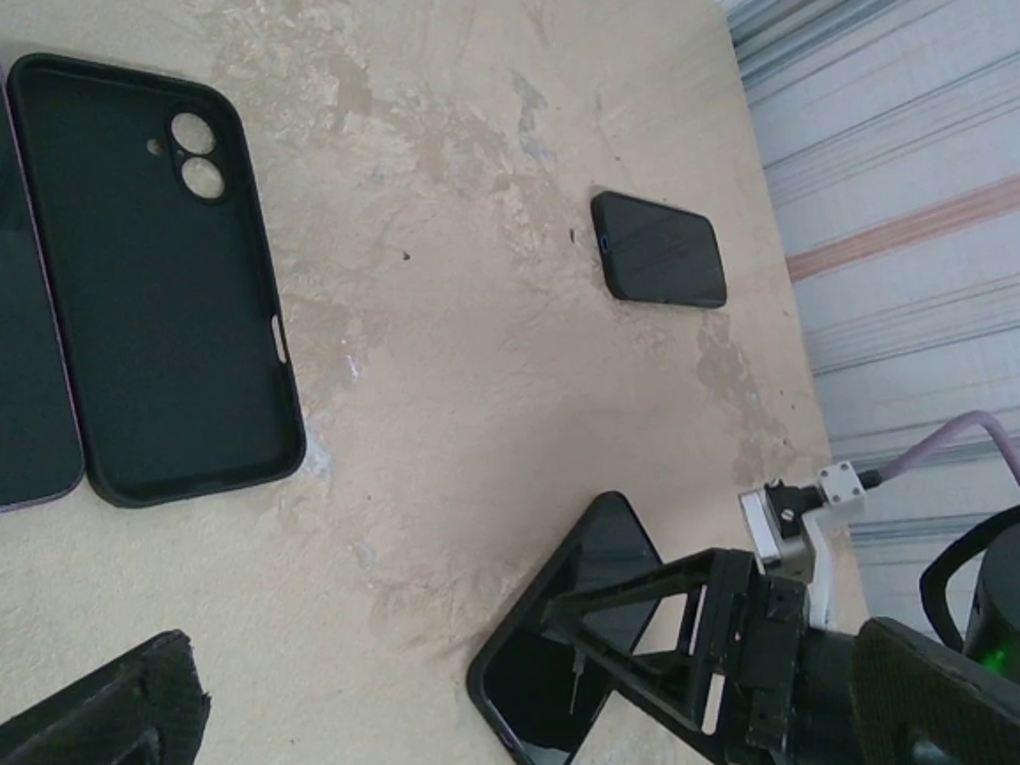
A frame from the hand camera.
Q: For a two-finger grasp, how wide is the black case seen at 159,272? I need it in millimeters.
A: 77 mm.
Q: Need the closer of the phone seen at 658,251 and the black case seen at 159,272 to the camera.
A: The black case.
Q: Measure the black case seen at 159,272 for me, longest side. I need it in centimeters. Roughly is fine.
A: 15 cm.
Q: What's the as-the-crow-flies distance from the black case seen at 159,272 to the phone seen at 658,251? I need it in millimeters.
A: 343 mm.
